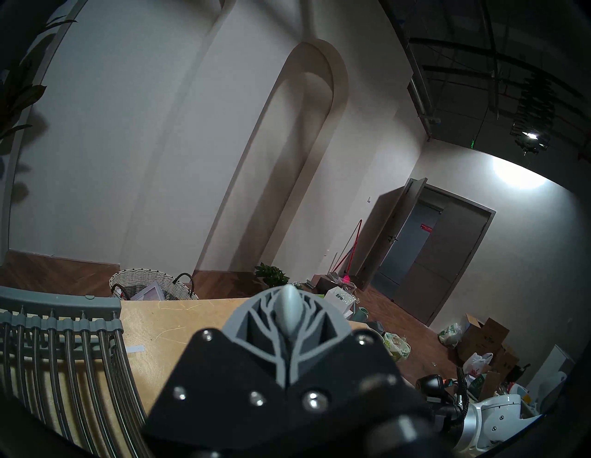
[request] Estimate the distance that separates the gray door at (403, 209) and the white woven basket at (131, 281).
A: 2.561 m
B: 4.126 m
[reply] B
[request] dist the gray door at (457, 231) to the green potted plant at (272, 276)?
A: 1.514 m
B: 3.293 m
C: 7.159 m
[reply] B
